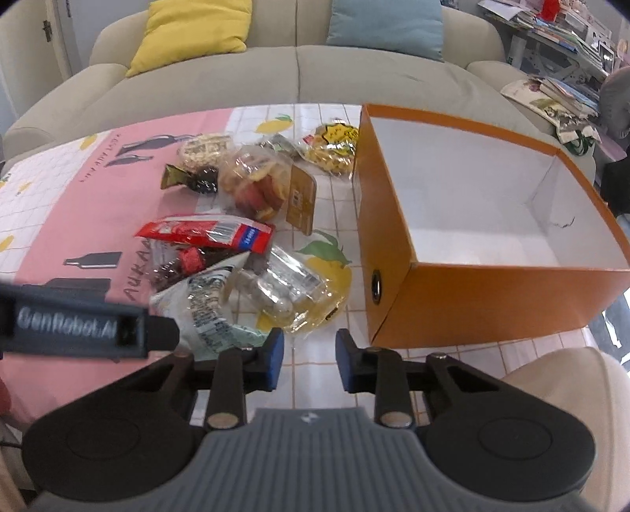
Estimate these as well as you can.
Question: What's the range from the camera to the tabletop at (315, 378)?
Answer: Roughly 8.5 inches from the viewpoint.

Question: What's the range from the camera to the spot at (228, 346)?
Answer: Roughly 7.2 inches from the viewpoint.

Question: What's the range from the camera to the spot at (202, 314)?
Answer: Roughly 7.0 inches from the viewpoint.

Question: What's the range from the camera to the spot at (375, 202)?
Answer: Roughly 8.8 inches from the viewpoint.

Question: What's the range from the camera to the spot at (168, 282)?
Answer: Roughly 9.8 inches from the viewpoint.

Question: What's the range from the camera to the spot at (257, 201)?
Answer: Roughly 11.1 inches from the viewpoint.

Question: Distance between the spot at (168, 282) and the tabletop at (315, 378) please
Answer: Estimated: 6.1 inches.

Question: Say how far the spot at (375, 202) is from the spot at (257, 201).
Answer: About 4.7 inches, straight-line.

